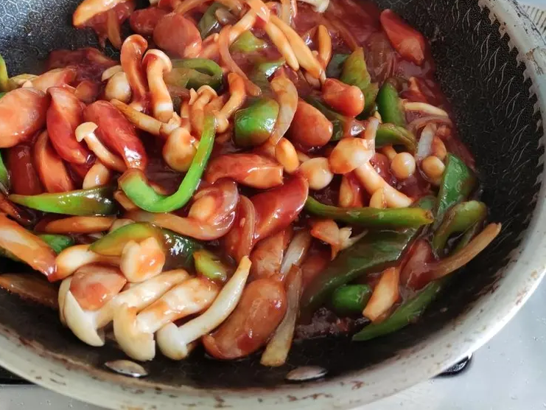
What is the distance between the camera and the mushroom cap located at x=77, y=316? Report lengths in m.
Approx. 0.312 m
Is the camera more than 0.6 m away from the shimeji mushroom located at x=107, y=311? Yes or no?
No
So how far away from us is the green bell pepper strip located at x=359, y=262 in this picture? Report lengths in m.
Approx. 0.336 m
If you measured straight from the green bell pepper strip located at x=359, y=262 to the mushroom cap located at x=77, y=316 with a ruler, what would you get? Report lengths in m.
Approx. 0.115 m
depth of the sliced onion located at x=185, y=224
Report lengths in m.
Approx. 0.336 m
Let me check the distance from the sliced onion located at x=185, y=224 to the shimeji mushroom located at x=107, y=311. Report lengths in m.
Approx. 0.047 m
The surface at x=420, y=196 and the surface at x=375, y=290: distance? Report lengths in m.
Approx. 0.057 m
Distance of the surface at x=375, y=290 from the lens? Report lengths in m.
Approx. 0.327 m
